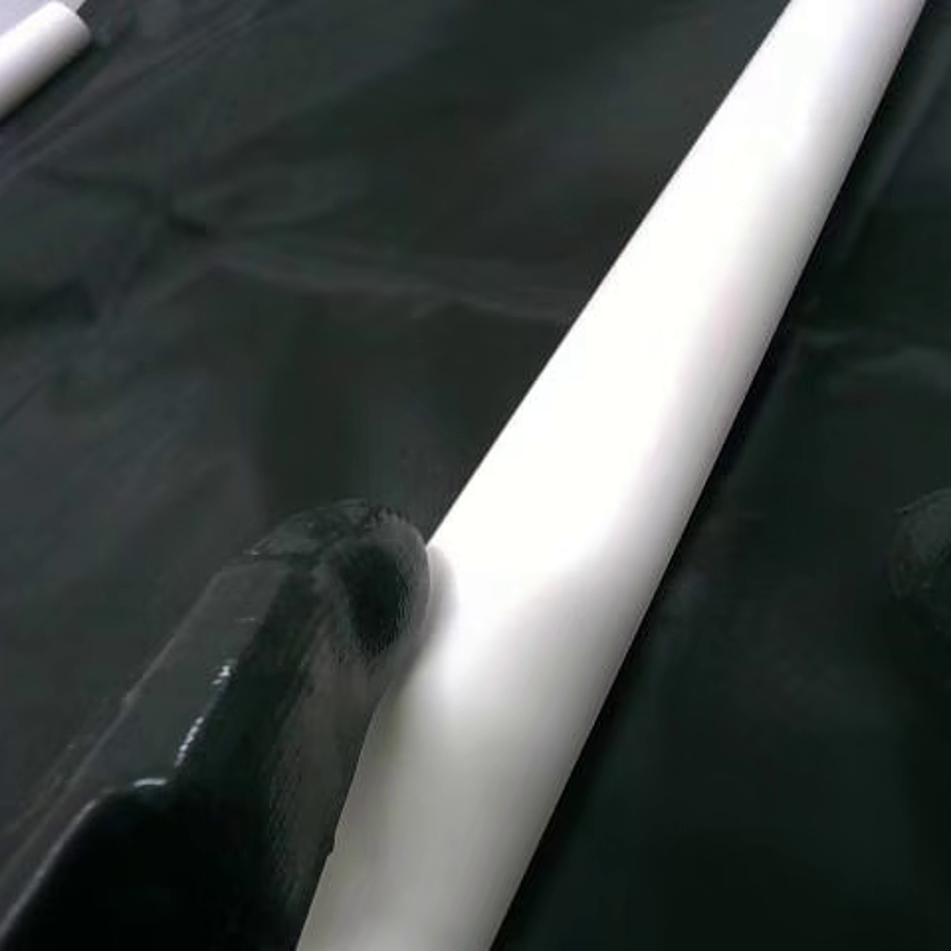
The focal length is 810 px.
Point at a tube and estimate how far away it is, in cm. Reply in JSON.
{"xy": [557, 539], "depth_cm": 10.6}
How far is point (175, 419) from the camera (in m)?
0.183
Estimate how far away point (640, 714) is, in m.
0.117
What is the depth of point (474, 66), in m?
0.227
